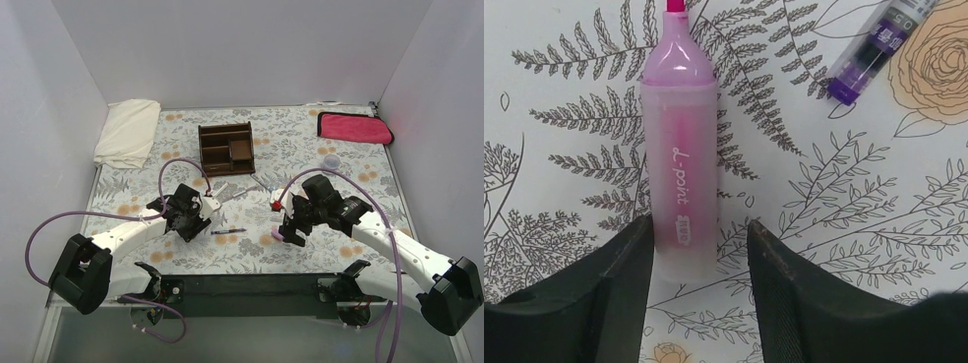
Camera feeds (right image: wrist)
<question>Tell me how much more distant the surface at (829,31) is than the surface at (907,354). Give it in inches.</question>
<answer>3.2</answer>
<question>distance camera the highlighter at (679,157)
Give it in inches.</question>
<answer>4.8</answer>
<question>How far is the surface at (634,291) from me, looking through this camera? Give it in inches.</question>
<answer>4.1</answer>
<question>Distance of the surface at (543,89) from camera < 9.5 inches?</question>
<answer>yes</answer>
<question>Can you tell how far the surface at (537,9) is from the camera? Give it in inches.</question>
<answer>4.6</answer>
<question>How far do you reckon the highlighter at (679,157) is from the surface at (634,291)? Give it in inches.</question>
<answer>1.7</answer>
